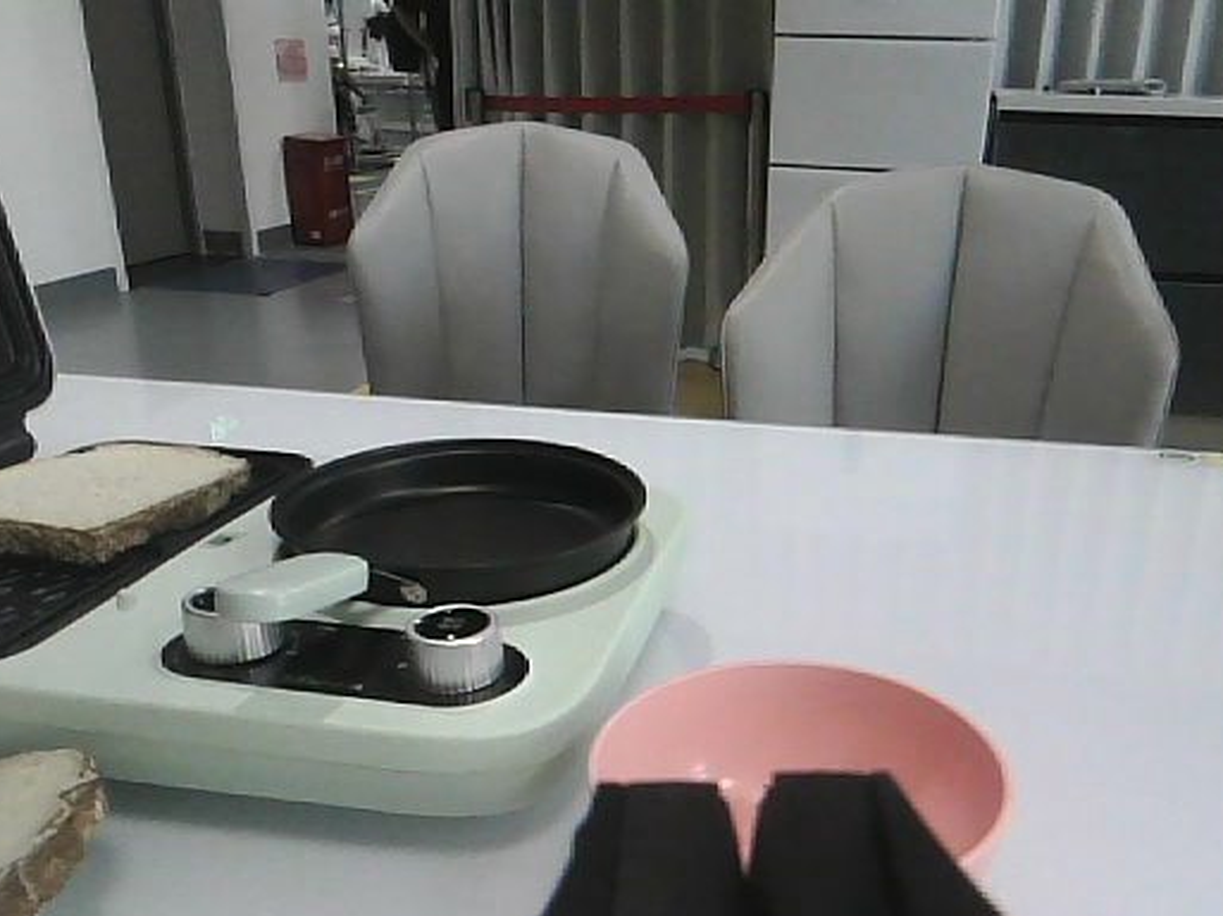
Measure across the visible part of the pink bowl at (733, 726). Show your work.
Physical size ≈ 13.0 cm
Edge pixels: (596, 740), (1007, 779)
Size in pixels = sqrt((1007 - 596)^2 + (779 - 740)^2) = 413 px
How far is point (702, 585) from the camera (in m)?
0.64
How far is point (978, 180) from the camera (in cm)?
133.0
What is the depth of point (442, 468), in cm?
59.5
